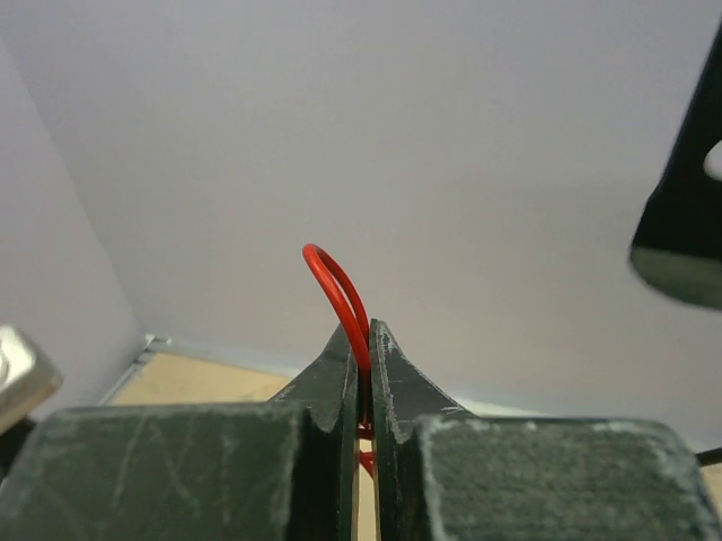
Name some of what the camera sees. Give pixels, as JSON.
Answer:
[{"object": "thin red wire", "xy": [334, 282]}]

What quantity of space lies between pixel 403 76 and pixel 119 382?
0.72 meters

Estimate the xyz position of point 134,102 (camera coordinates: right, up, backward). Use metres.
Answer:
(-0.306, 0.228, -0.572)

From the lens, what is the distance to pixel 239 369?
0.79 meters

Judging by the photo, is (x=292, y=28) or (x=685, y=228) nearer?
(x=685, y=228)

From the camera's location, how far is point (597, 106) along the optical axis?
0.43 meters

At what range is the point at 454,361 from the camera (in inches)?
26.99

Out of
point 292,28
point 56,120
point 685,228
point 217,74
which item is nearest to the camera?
point 685,228

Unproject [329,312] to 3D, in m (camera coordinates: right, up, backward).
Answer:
(-0.063, -0.056, -0.698)

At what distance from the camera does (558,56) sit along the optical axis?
41.9cm

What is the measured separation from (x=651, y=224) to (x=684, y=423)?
0.53 meters

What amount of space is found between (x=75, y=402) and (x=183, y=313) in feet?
0.73

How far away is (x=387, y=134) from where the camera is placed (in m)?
0.51

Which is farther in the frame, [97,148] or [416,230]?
[97,148]

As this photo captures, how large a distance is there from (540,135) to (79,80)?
58.1 centimetres

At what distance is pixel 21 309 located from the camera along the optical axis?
634 mm

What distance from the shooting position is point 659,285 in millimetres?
249

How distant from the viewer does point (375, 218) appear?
1.895 ft
